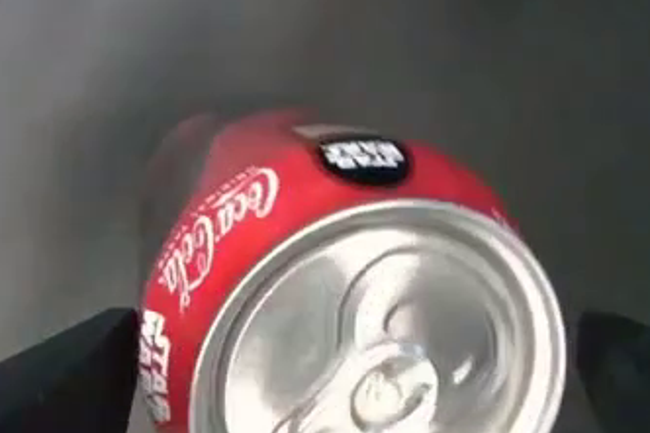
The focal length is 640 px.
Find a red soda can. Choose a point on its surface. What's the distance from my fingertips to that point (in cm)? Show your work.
Where the fingertips would meet: pixel (367, 344), depth ≈ 11.0 cm
Red soda can: pixel (353, 332), depth ≈ 8.8 cm
Forward = object depth − fingertip depth = 8.8 − 11.0 = -2.2 cm
Right of the fingertips ≈ -0.4 cm
Down from the fingertips ≈ -0.5 cm
Distance = √(forward² + right² + down²) = √((-2.2)² + (-0.4)² + (-0.5)²) = 2.3 cm
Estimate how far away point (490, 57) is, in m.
0.200
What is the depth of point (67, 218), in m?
0.180
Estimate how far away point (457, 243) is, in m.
0.087
